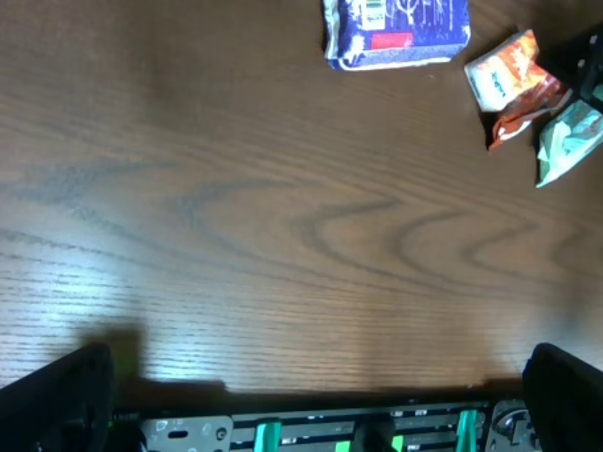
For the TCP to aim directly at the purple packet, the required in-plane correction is 66 mm to the right and 63 mm up.
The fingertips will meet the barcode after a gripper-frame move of 46 mm to the right, 76 mm up and 308 mm forward.
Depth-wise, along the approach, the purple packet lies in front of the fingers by 312 mm.
